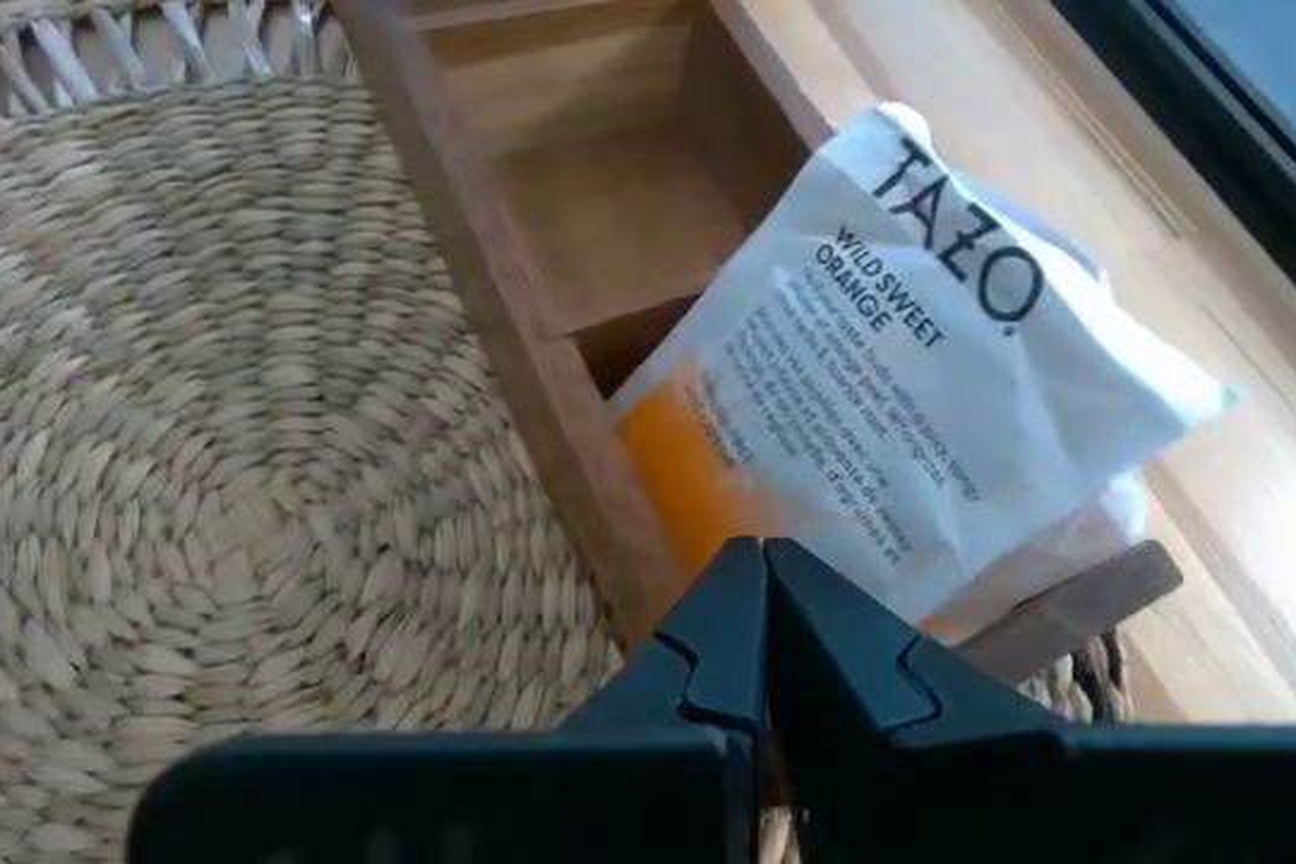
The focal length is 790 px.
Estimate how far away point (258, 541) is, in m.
0.154
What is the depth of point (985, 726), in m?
0.061
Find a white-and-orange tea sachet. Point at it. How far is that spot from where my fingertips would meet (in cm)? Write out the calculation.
Where the fingertips would meet: pixel (776, 573), depth ≈ 10.9 cm
White-and-orange tea sachet: pixel (891, 382), depth ≈ 10.8 cm
Ahead = object depth − fingertip depth = 10.8 − 10.9 = -0.1 cm
Right of the fingertips ≈ 1.6 cm
Down from the fingertips ≈ -2.6 cm
Distance = √(ahead² + right² + down²) = √((-0.1)² + 1.6² + (-2.6)²) = 3.1 cm
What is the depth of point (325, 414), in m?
0.168
